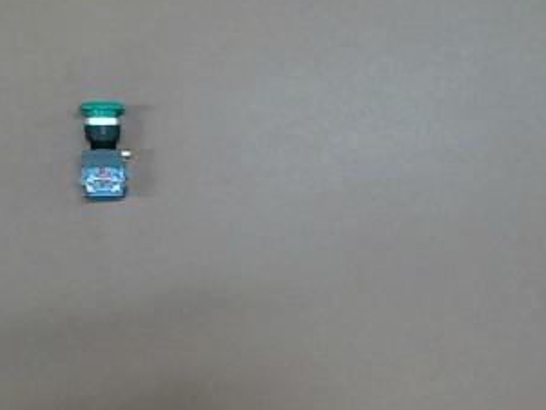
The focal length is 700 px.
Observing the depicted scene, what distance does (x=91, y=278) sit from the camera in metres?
0.61

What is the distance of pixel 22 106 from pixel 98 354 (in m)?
0.22

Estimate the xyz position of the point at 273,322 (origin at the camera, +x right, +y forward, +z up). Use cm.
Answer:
(0.0, 61.1, -10.4)

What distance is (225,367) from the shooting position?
61.1 cm

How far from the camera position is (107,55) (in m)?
0.61

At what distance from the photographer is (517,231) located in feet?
2.02

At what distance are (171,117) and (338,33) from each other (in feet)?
0.52

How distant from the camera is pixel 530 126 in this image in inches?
24.19

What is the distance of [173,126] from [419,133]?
0.21 meters

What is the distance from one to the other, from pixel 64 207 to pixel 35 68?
119mm

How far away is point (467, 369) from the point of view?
61.6cm

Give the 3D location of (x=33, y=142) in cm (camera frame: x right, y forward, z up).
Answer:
(-20.5, 60.5, 5.2)

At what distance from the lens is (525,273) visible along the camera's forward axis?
616 mm

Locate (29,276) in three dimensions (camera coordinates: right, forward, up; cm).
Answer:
(-21.2, 60.6, -6.3)

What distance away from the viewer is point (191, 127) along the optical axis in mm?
608

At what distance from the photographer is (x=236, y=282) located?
0.61 m

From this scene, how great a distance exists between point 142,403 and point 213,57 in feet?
1.01

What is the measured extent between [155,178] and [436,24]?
271mm
